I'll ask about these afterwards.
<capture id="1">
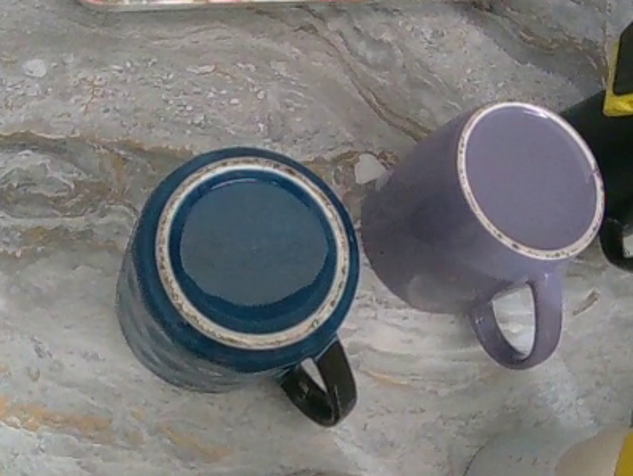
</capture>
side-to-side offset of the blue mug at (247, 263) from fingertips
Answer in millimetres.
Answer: left: 19 millimeters
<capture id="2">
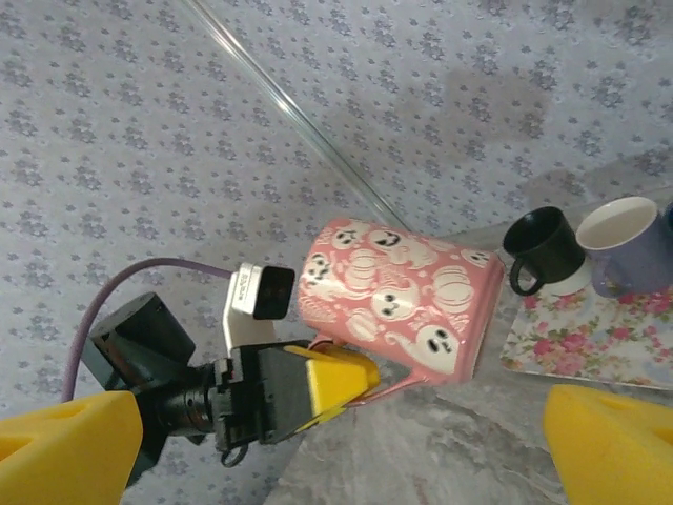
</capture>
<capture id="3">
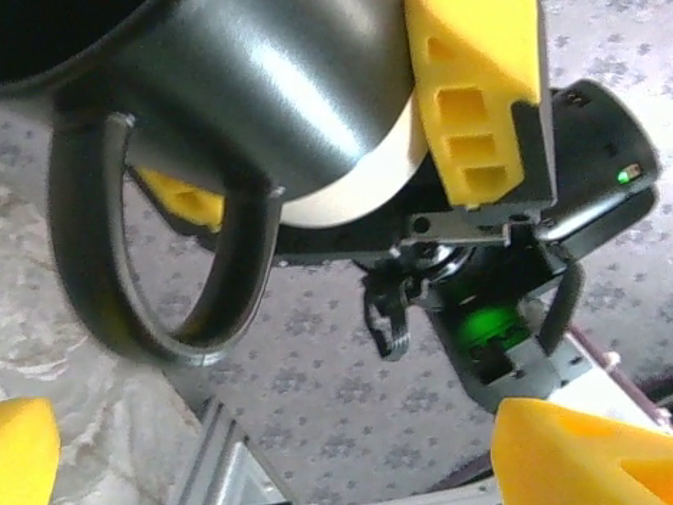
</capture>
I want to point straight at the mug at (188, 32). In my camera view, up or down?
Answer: up
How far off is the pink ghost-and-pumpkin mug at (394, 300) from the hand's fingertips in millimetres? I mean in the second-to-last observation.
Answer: about 148 millimeters
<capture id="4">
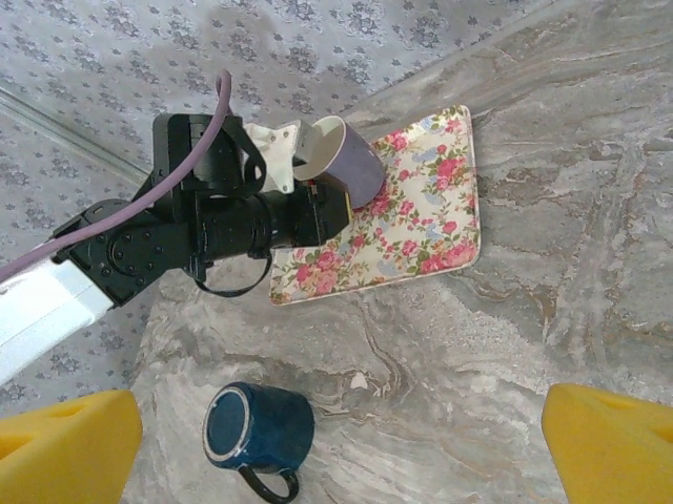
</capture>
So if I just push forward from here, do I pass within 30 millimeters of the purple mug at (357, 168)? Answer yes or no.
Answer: no
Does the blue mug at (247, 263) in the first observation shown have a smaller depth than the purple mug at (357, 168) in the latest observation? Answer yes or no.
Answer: yes
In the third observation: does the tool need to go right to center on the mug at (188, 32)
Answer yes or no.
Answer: no
